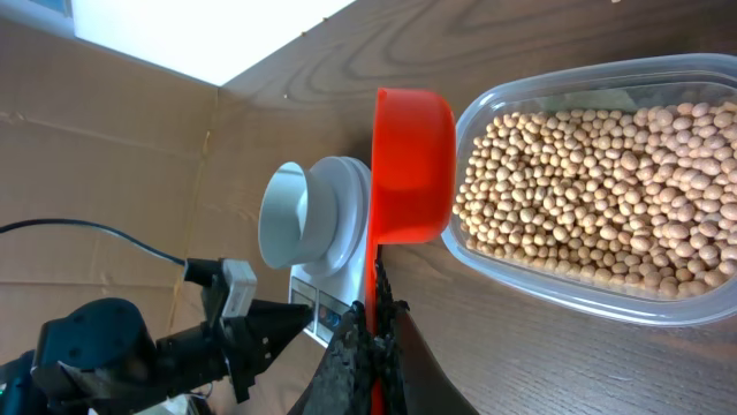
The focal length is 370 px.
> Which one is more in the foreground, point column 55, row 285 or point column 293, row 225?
It's point column 293, row 225.
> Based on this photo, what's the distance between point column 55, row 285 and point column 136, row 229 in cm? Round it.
About 22cm, straight-line.
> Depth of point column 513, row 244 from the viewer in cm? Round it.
It's 22cm away.
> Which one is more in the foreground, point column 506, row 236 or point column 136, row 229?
It looks like point column 506, row 236 is nearer.
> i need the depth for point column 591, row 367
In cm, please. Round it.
The depth is 23cm.
